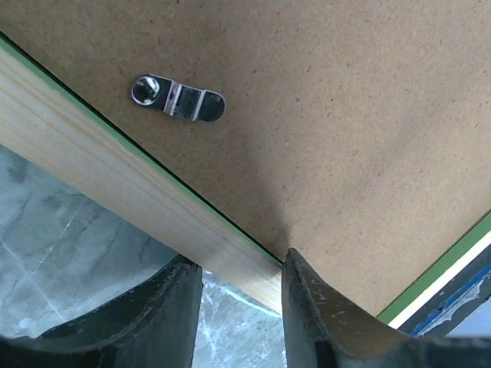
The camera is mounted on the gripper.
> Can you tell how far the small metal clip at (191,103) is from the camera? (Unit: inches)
4.3 in.
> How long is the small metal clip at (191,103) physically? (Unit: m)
0.025 m.
